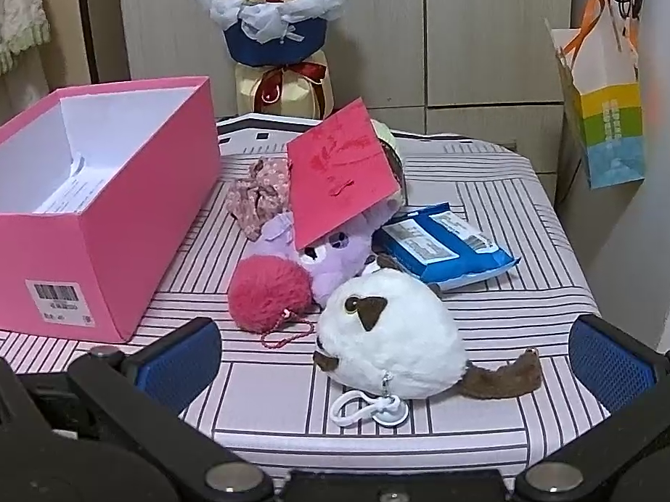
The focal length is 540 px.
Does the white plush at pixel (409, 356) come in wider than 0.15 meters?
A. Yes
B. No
B
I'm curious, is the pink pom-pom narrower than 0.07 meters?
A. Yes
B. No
A
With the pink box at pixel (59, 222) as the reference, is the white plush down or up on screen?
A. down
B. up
A
